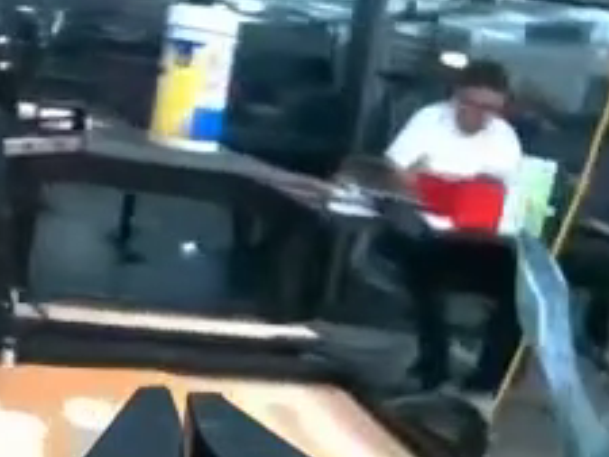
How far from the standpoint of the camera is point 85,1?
263.7 cm

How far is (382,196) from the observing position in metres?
2.791

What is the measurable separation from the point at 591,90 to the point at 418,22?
779 mm

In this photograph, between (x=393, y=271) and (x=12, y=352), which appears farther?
(x=393, y=271)

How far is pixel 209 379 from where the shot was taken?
0.788 meters

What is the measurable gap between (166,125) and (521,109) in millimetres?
2699

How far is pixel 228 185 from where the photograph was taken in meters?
1.307

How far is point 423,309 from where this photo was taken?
10.876 feet

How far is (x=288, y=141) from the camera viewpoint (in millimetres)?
3566

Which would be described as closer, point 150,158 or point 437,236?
point 150,158

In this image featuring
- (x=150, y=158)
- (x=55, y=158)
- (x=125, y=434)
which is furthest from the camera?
(x=150, y=158)

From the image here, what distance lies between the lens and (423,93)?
3.689 metres

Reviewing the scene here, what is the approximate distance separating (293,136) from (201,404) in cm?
348.8

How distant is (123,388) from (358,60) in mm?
3140

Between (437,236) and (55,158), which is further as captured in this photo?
(437,236)

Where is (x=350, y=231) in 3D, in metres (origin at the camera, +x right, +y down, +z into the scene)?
(0.121, 0.010, 2.659)

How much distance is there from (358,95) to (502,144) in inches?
24.14

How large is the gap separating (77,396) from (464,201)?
2205 millimetres

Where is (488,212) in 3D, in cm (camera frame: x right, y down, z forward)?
(50.4, -4.2, 268.0)

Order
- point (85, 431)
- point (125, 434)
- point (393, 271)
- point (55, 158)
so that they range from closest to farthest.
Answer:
point (125, 434)
point (85, 431)
point (55, 158)
point (393, 271)

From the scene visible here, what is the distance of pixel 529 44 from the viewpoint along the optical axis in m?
3.776

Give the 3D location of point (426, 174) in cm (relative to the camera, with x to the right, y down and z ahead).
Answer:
(35.4, -16.3, 285.2)

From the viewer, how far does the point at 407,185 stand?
290.9 cm
